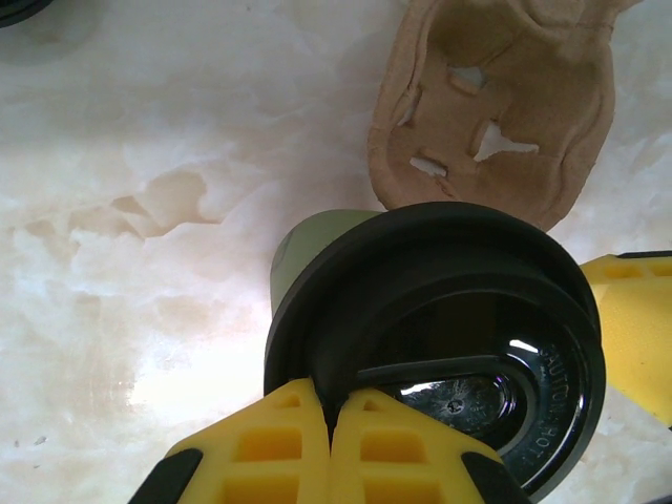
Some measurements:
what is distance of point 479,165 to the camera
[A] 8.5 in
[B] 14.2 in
[A] 8.5 in

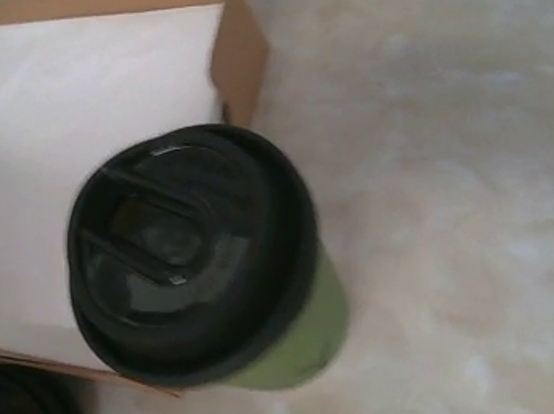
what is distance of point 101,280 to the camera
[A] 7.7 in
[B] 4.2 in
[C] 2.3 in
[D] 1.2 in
[A] 7.7 in

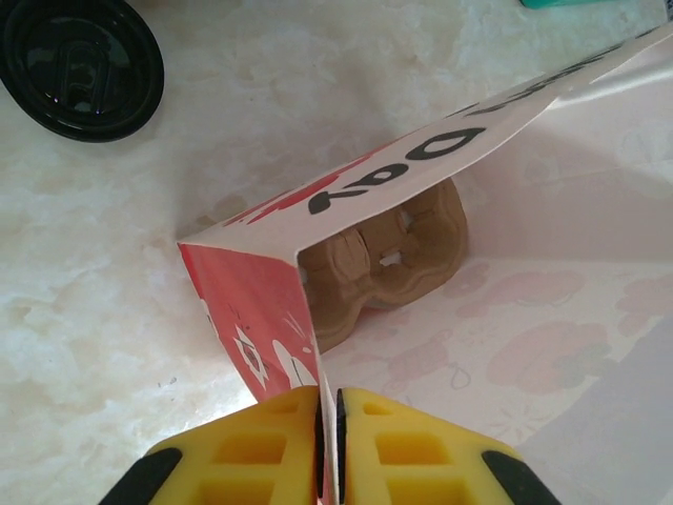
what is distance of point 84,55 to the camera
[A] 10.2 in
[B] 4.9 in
[A] 10.2 in

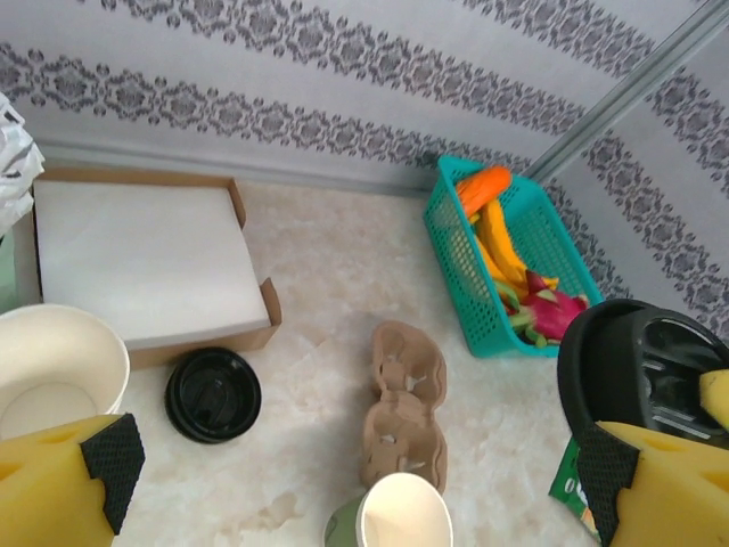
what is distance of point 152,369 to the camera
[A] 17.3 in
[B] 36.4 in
[A] 17.3 in

